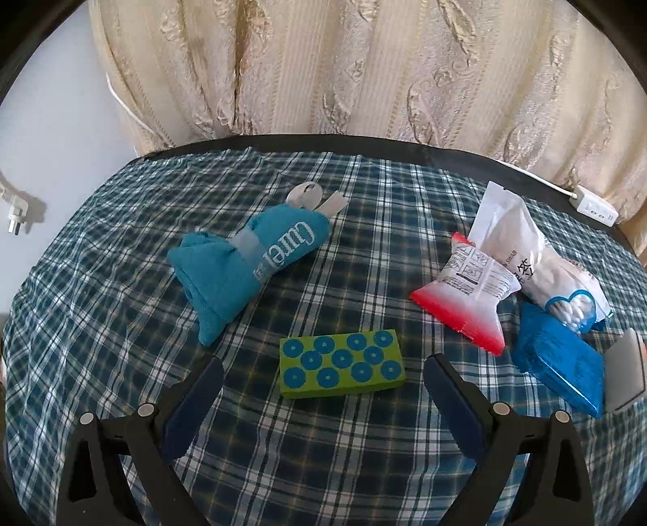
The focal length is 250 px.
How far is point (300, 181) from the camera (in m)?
0.244
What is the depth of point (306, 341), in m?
0.122
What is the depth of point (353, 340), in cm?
12.1
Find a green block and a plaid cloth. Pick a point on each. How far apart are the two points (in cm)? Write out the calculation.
Green block: pixel (356, 362), depth ≈ 11.5 cm
Plaid cloth: pixel (120, 302), depth ≈ 14.9 cm
Offset in the image plane ≈ 17.9 cm
Depth offset = 14.9 - 11.5 = 3.4 cm
Straight-line distance = √(offset in the image plane² + depth offset²) = √(17.9² + 3.4²) = 18.2 cm
